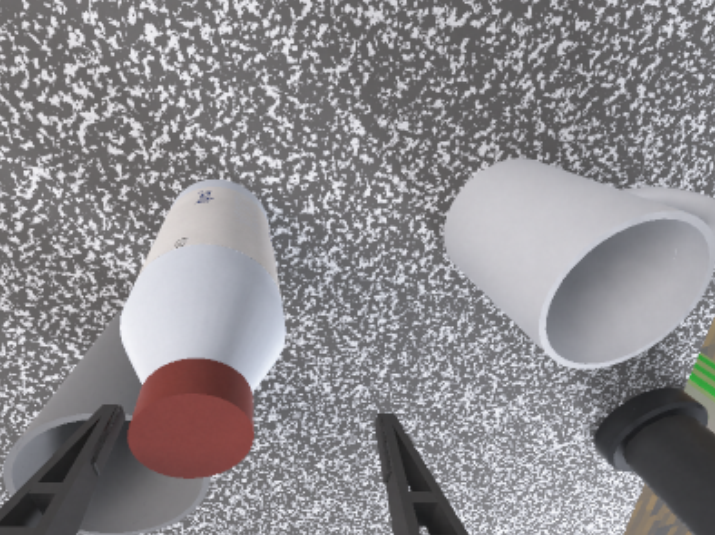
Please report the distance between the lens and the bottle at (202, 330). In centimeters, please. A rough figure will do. 11 centimeters
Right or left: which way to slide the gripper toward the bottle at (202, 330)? left
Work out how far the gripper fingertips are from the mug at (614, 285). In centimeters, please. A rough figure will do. 20 centimeters
